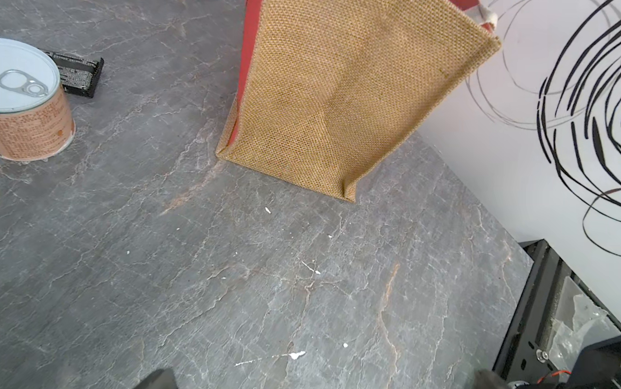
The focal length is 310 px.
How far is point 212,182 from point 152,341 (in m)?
0.159

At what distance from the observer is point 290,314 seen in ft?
1.041

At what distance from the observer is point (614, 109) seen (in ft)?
1.349

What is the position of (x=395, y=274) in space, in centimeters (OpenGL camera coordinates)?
(11.0, -9.7, -39.1)

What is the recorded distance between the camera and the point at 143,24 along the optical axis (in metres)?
0.436

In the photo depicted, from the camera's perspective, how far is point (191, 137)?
0.375 m

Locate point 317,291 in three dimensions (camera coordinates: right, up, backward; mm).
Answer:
(8, -101, -340)

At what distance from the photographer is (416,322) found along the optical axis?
0.368 m

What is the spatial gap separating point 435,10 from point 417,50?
0.102 feet

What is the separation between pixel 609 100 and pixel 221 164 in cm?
52.5

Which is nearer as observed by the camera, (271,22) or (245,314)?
(271,22)

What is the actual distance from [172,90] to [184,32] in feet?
0.362

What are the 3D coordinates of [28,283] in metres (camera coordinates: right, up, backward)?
(-0.225, -0.067, -0.255)

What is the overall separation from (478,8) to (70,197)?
41.0 centimetres

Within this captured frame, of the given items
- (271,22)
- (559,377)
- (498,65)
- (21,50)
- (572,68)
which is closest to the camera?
(271,22)

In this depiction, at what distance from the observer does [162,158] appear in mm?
348

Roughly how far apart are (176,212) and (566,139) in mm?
559

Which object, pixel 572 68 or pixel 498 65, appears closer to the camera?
pixel 572 68

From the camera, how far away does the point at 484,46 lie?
9.41 inches

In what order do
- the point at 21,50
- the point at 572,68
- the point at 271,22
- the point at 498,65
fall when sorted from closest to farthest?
the point at 271,22 < the point at 21,50 < the point at 572,68 < the point at 498,65

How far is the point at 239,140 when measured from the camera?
0.352 meters

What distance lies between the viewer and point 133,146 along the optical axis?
343 mm

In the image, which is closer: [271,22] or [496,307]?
[271,22]
